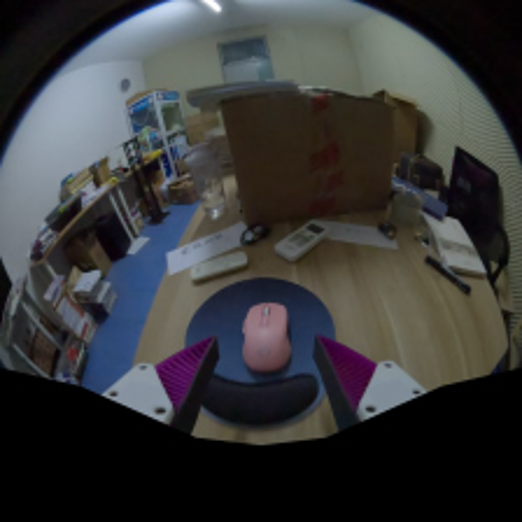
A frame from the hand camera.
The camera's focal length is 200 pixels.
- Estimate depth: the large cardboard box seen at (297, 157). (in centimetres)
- 39.1 cm
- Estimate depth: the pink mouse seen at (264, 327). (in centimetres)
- 25.8 cm
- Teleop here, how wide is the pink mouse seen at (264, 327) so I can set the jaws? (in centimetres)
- 5.4 cm
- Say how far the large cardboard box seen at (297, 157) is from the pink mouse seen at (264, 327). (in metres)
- 0.343 m
